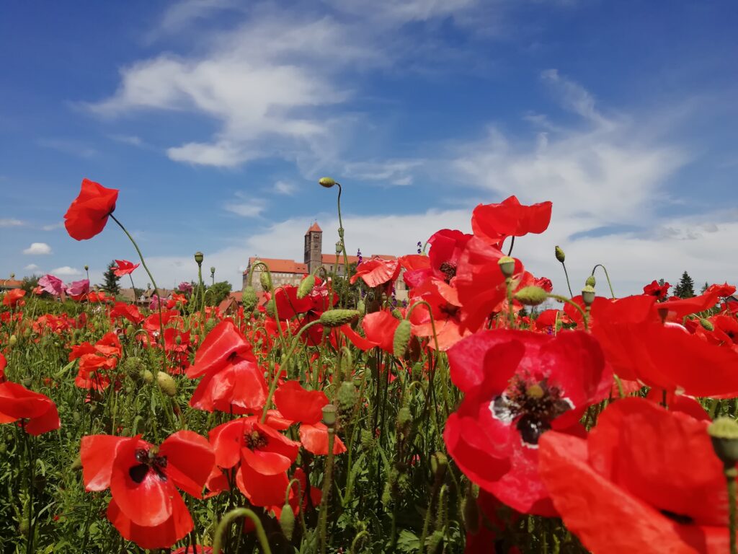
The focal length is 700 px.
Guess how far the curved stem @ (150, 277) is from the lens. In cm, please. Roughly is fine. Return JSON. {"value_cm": 81}
